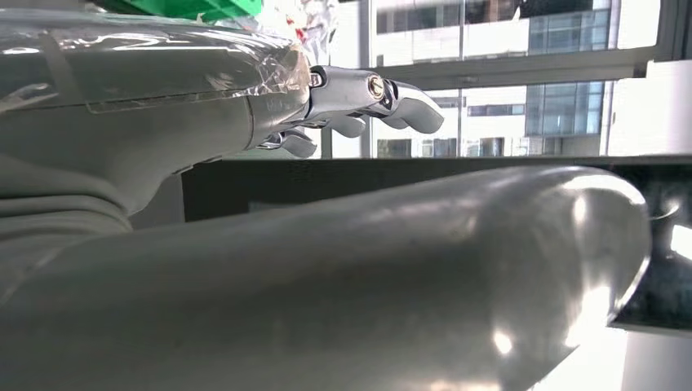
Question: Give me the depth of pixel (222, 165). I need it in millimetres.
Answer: 376 mm.

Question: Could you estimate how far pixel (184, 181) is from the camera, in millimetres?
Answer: 396 mm.

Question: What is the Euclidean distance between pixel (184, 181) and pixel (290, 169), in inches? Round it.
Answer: 5 in.

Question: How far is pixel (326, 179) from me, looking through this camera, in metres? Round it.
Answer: 0.34 m.

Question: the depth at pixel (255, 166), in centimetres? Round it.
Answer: 36 cm.

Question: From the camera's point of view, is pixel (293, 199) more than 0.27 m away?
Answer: Yes.

